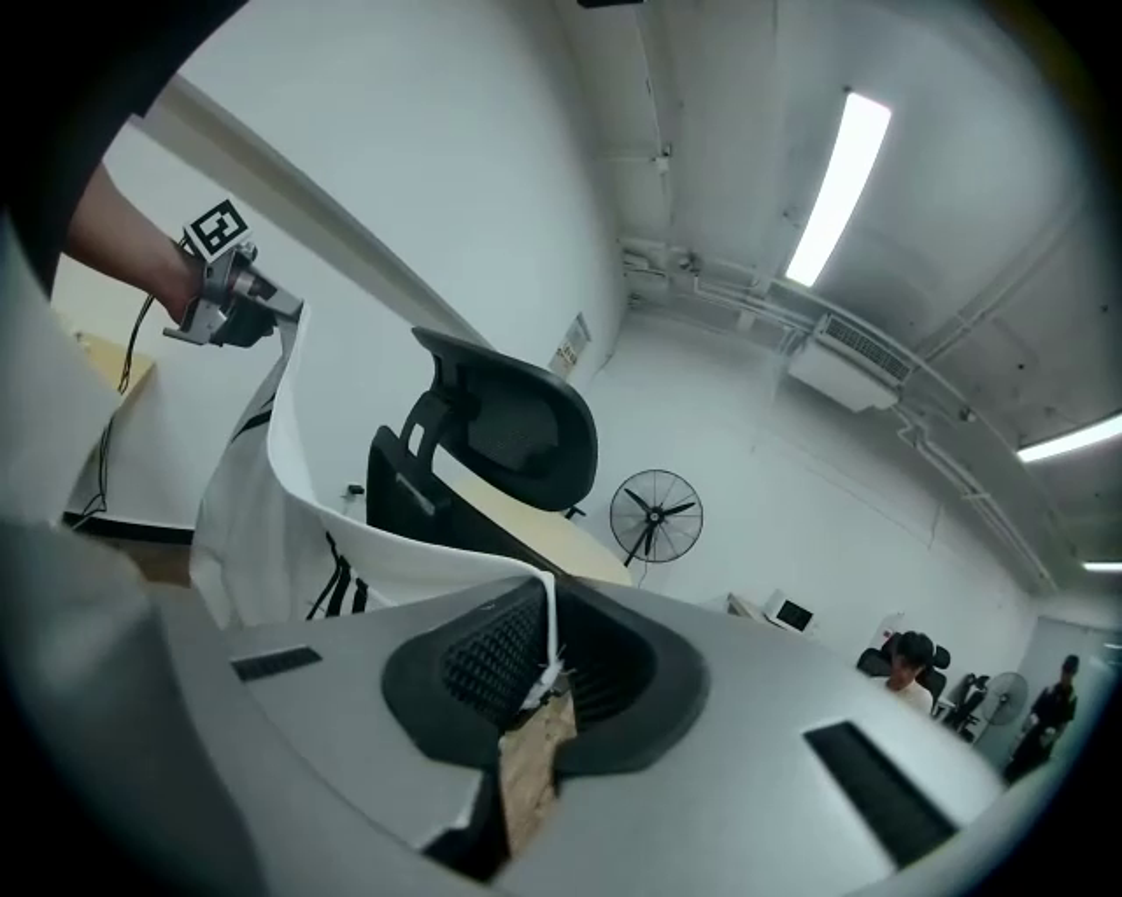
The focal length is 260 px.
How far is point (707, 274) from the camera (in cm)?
203.2
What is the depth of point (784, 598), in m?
1.58
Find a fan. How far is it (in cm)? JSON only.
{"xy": [656, 508], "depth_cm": 216.5}
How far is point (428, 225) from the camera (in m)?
0.83
